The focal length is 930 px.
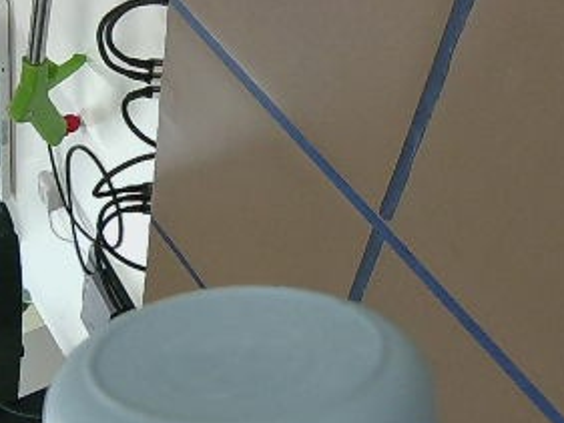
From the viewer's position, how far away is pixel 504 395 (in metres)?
0.50

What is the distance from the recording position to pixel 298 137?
1.900ft

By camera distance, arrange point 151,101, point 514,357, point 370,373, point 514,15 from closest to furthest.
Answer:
point 370,373 < point 514,15 < point 514,357 < point 151,101

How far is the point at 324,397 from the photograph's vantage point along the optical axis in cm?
13.1

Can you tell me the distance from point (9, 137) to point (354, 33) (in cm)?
98.5

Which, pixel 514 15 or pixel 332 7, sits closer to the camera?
pixel 514 15

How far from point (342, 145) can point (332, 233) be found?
0.07 metres

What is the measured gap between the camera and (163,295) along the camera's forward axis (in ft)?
2.84

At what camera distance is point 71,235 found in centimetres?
129.0

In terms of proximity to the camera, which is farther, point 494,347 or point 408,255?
point 408,255

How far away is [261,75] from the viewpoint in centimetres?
58.5

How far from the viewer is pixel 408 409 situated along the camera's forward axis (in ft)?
0.45

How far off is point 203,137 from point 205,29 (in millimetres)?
91

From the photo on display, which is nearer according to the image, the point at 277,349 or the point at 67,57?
the point at 277,349

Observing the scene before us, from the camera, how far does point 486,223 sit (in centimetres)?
46.3

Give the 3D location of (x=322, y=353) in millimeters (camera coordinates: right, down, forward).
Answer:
(6, 21, 139)

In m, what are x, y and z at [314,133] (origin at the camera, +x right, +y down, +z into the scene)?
(0.019, -0.047, 0.562)

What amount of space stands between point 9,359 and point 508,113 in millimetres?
889

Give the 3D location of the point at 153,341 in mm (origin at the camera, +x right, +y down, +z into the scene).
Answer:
(-20, 20, 143)

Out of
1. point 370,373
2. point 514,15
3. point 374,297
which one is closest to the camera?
point 370,373

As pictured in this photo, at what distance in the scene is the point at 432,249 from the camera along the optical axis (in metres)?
0.51

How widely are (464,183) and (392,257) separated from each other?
0.09 meters

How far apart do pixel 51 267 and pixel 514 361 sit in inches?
41.73
